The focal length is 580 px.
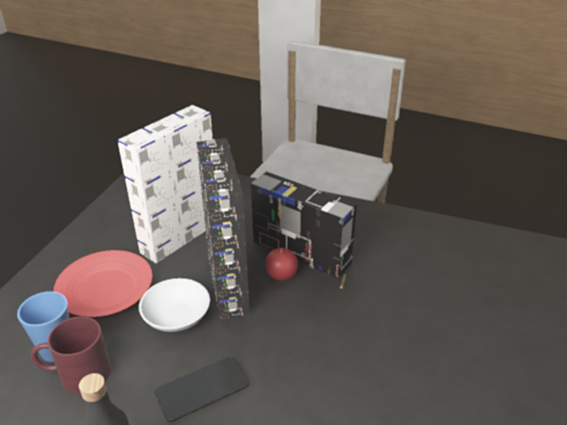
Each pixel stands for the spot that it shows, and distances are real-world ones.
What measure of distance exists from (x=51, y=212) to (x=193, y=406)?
1.964 meters

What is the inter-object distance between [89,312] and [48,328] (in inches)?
5.38

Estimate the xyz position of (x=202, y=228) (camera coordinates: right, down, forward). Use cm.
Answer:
(-18.6, 3.8, 134.1)

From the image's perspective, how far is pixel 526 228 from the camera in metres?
2.561

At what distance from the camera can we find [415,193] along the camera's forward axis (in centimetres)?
278.2

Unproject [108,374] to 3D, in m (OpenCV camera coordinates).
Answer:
(-0.306, 0.285, 1.021)

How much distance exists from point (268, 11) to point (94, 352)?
177.5 cm

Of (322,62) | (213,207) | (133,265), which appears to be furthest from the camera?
(322,62)

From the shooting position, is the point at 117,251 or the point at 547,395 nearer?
the point at 547,395

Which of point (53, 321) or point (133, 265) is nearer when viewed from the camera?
point (53, 321)

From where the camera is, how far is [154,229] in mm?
1218

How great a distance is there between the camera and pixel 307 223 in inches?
46.78

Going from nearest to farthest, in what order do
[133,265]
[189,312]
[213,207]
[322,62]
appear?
[213,207] → [189,312] → [133,265] → [322,62]

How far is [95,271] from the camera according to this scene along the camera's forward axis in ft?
4.051

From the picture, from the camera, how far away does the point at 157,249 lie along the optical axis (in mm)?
1248

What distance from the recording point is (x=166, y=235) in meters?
1.252

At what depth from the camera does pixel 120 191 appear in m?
1.484

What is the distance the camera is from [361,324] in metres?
1.120

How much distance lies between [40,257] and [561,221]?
7.251ft

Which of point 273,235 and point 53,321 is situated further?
point 273,235

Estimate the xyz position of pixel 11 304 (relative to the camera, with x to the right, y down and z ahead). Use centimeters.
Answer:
(-54.3, 18.3, 116.7)

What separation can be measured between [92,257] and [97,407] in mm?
556

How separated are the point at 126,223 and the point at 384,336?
2.167 feet
